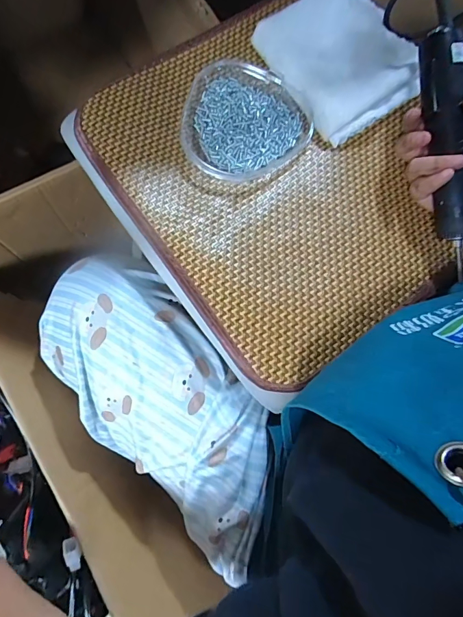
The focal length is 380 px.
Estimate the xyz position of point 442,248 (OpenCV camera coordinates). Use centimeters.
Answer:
(21.8, -6.4, 42.5)

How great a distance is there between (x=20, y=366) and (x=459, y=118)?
1.771 feet

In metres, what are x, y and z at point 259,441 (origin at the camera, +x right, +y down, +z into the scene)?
(0.024, 0.128, 0.394)

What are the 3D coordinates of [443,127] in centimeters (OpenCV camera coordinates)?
(19.7, -17.2, 37.3)

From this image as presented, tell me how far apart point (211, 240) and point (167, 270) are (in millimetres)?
55

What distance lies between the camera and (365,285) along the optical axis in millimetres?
401

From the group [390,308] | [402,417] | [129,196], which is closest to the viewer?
[402,417]

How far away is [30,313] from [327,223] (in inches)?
25.59

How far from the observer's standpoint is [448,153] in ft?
1.229

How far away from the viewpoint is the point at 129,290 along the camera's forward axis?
395mm

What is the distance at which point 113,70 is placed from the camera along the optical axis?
86.6 centimetres

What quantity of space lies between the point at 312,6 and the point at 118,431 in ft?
1.675

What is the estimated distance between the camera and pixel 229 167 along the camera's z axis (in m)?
0.400

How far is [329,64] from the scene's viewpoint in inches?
16.21

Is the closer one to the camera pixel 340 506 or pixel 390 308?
pixel 340 506

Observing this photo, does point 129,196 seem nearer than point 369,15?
Yes

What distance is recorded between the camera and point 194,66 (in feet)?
1.334

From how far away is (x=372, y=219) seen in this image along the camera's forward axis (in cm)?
41.7

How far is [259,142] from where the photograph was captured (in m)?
0.407

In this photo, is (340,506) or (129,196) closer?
(340,506)

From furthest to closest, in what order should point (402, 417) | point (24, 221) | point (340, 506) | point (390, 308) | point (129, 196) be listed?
point (24, 221), point (390, 308), point (129, 196), point (402, 417), point (340, 506)

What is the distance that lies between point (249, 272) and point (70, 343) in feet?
0.644

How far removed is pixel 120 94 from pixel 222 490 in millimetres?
414
